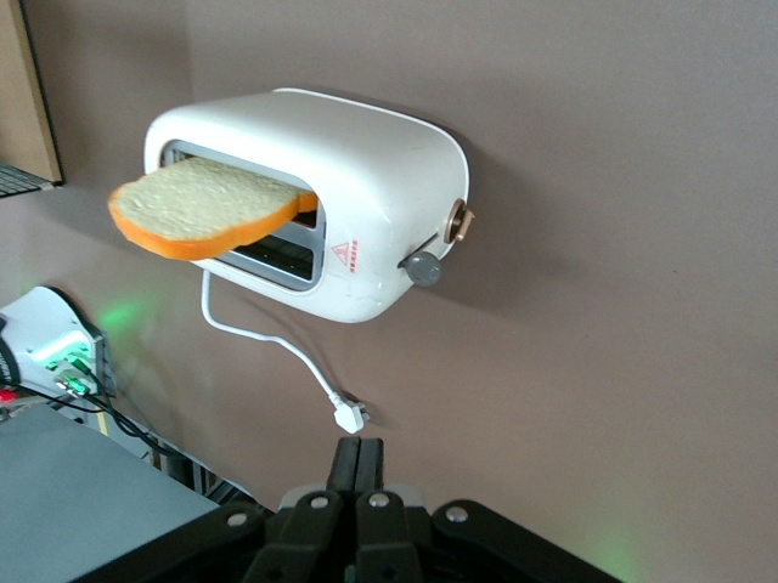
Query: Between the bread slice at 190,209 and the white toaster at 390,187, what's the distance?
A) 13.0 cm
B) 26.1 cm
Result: A
